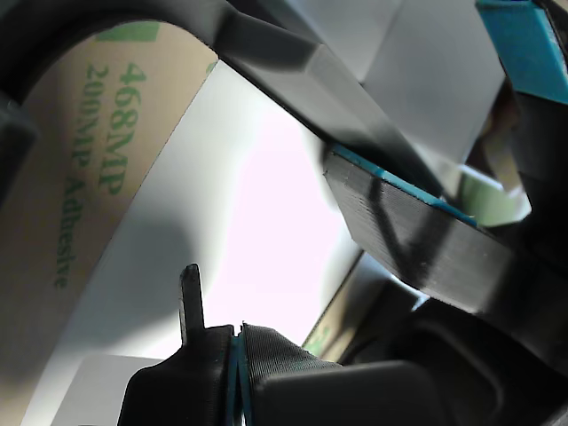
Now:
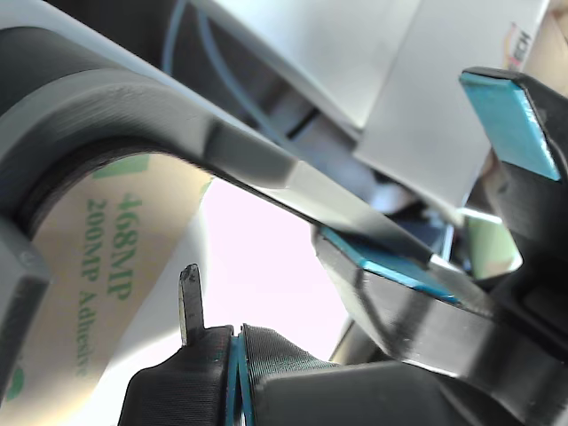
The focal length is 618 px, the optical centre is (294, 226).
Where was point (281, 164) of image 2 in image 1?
[300, 49]
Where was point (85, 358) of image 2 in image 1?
[66, 265]
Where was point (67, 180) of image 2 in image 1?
[66, 42]
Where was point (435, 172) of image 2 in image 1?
[434, 128]
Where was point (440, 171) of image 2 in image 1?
[440, 127]
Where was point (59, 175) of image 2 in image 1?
[57, 38]
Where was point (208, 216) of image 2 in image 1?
[215, 108]
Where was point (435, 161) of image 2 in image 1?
[435, 117]
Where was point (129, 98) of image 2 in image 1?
out of view
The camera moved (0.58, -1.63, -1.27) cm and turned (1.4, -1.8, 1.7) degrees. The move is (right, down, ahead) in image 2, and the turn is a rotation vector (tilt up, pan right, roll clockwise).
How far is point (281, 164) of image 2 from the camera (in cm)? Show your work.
Same point in image 1: (300, 49)
Lens distortion: too large to triangulate
Estimated depth ≈ 11.4 cm
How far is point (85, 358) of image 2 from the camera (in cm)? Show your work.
Same point in image 1: (66, 265)
Lens distortion: too large to triangulate
Estimated depth ≈ 11.3 cm
